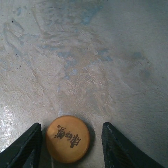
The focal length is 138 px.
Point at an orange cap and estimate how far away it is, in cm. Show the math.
Location: (67, 139)
Edges: (46, 139), (89, 139)
Size in pixels = 89 - 46 = 43 px
Actual size ~ 2.9 cm
Depth = focal length * actual size / size in pixels = 138 * 2.9 / 43 = 9.3 cm
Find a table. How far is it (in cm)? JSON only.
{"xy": [105, 52], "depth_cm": 12.6}
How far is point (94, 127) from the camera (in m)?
0.099
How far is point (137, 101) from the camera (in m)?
0.106
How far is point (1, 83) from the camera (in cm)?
11.6
